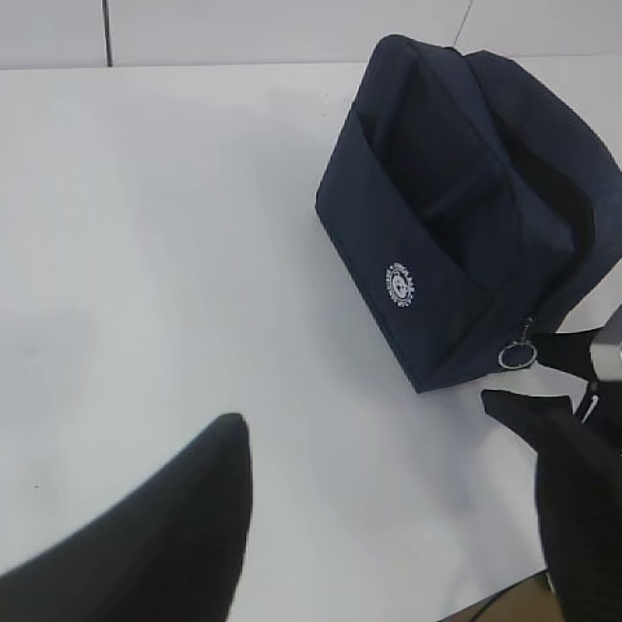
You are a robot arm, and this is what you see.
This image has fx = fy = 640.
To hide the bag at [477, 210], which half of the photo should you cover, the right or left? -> right
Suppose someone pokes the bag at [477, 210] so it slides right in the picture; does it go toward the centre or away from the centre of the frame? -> away from the centre
